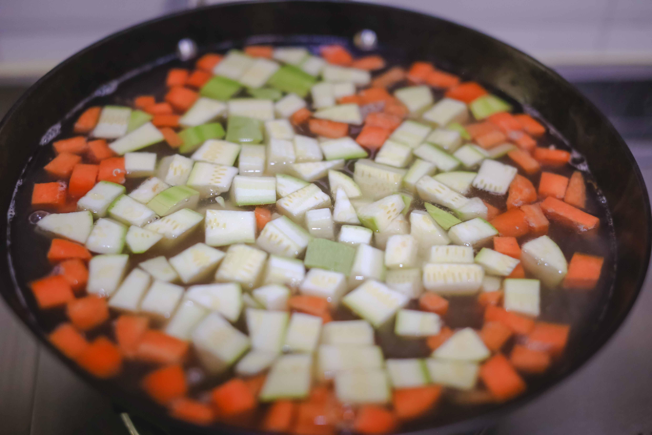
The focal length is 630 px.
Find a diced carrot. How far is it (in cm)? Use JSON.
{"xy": [568, 215], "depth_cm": 30.7}
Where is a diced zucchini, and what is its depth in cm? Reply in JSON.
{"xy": [375, 302], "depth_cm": 26.8}
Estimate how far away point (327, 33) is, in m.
0.407
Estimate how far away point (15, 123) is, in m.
0.306
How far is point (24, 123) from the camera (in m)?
0.313
